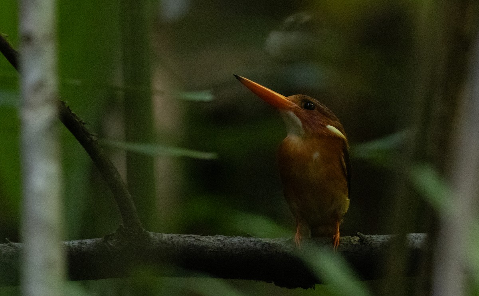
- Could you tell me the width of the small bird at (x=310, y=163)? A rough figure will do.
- 35 mm
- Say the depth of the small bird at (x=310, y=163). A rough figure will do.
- 469 mm
